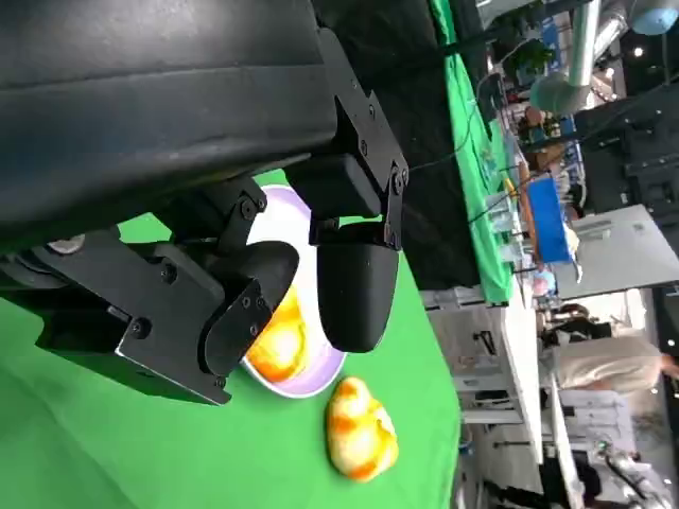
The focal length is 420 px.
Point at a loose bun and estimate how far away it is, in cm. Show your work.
Pixel: (361, 429)
Edges: (332, 395), (381, 472)
Span in the image = sqrt((381 - 332)^2 + (472 - 395)^2) = 91 px
True span: about 9.1 cm
Depth = focal length * true span / span in the image = 420 * 9.1 / 91 = 42.0 cm
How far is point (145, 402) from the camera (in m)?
0.259
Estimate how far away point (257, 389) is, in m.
0.348
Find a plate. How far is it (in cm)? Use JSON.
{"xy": [318, 371], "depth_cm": 40.6}
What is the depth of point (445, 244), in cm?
109.4
